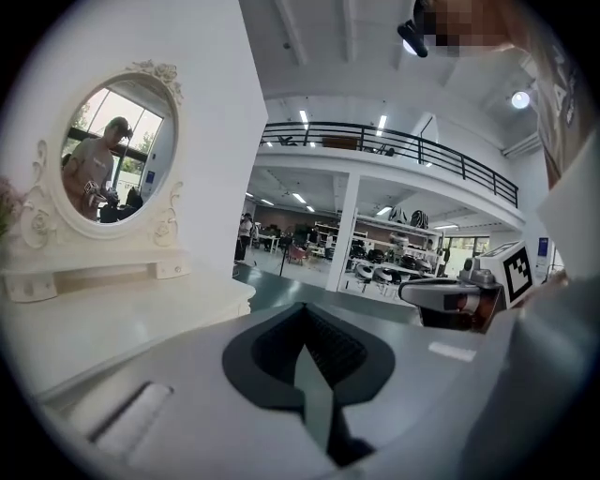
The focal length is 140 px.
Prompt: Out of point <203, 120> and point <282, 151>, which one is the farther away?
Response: point <282, 151>

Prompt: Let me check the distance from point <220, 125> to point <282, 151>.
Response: ~258.3 centimetres

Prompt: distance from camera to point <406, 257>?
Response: ~255.3 centimetres

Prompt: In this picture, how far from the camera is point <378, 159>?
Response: ~234.3 centimetres

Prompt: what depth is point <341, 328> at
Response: ~6.6 centimetres

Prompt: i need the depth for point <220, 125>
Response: ~62.3 centimetres

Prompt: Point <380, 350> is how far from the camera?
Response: ~4.2 centimetres

